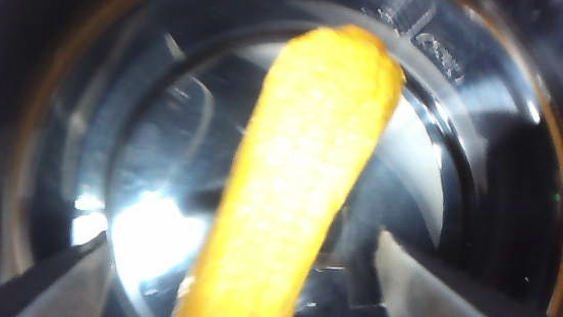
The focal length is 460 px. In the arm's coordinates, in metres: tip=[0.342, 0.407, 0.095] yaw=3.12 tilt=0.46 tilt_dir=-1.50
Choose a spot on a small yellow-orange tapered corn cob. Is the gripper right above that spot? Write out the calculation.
Small yellow-orange tapered corn cob: pixel (293, 205)
Where the gripper would land: (244, 241)
Offset right in the picture ≈ 0.014 m
Offset up in the picture ≈ 0.011 m
Picture right, in the arm's axes = (cos(yaw), sin(yaw)) = (cos(3.12), sin(3.12)) = (-1.000, 0.022)
Picture up, in the arm's axes = (-sin(yaw), cos(yaw)) = (-0.022, -1.000)
Move = offset right * picture right + offset up * picture up = 0.014 * (-1.000, 0.022) + 0.011 * (-0.022, -1.000) = (-0.014, -0.011) m
Goal = tip + move = (0.342, 0.407) + (-0.014, -0.011) = (0.328, 0.396) m
Length of the move = sqrt((-0.014)^2 + (-0.011)^2) = 0.018 m
Lined up (within 0.02 m)? 0.018 < 0.02, so yes
